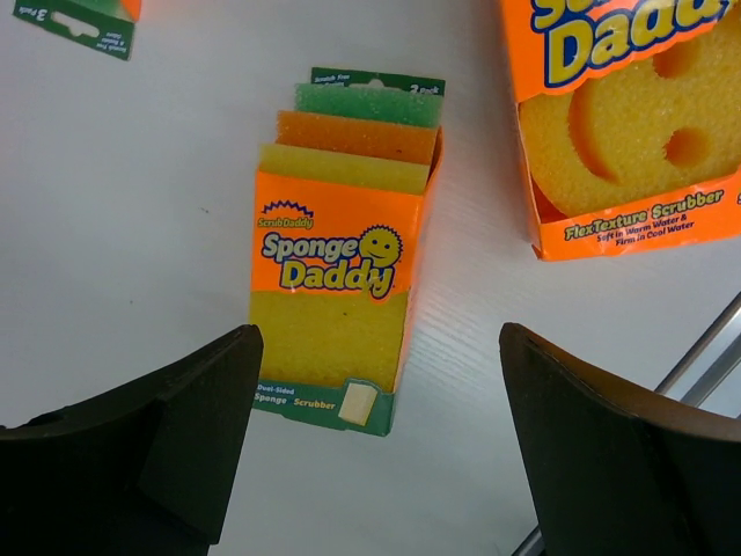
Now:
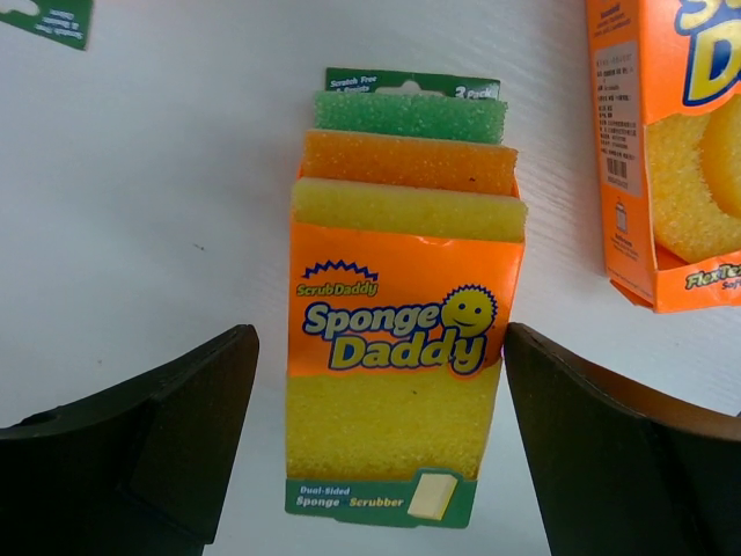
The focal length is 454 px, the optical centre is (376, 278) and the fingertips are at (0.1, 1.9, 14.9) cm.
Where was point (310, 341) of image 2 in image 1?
[266, 262]
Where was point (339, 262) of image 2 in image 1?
[287, 201]
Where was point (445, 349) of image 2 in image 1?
[362, 275]
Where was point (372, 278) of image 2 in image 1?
[309, 215]
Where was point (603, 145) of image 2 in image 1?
[511, 127]
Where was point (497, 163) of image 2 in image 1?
[419, 139]
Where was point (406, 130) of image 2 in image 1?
[363, 115]
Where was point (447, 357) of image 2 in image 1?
[364, 282]
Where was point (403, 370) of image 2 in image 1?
[333, 291]
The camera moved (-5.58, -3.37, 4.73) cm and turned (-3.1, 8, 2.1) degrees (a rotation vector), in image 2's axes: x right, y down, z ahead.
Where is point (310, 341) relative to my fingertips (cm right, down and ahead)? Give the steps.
Match in image 1: (266, 262)
Lens distortion: small
Corrected for the turn = (266, 262) rotated by (3.1, -8, -2.1) degrees = (195, 241)
Shift in x = 195 - 310 = -115 px
Pixels from centre = 195 - 376 = -181 px
Depth = (focal length × move right - pixels from centre × move ahead) / shift = (454 × (-5.58) - (-181) × 4.73) / (-115) = (-2533.32 - (-856.13)) / (-115) = -1677.19 / (-115) = 14.6 cm
Right of the camera = (x - centre x) × depth / focal length = (310 - 376) × 14.6 / 454 = -2.1 cm
Down from the camera = (y - centre y) × depth / focal length = (341 - 278) × 14.6 / 454 = 2.0 cm
Offset = (right, down, depth) - fingertips = (-2.1, 2.0, 14.6) - (0.1, 1.9, 14.9) = (-2.2, 0.1, -0.3) cm
Between the fingers? maybe
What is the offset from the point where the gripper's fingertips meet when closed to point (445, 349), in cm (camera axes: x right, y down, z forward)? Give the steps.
Match in image 1: (362, 275)
Lens distortion: small
Corrected for the turn = (362, 275) rotated by (3.1, -8, -2.1) degrees = (297, 252)
Shift in x = 297 - 445 = -148 px
Pixels from centre = 297 - 376 = -79 px
Depth = (focal length × move right - pixels from centre × move ahead) / shift = (454 × (-5.58) - (-79) × 4.73) / (-148) = (-2533.32 - (-373.67)) / (-148) = -2159.65 / (-148) = 14.6 cm
Right of the camera = (x - centre x) × depth / focal length = (445 - 376) × 14.6 / 454 = 2.2 cm
Down from the camera = (y - centre y) × depth / focal length = (349 - 278) × 14.6 / 454 = 2.3 cm
Offset = (right, down, depth) - fingertips = (2.2, 2.3, 14.6) - (0.1, 1.9, 14.9) = (2.1, 0.4, -0.3) cm
Between the fingers? maybe
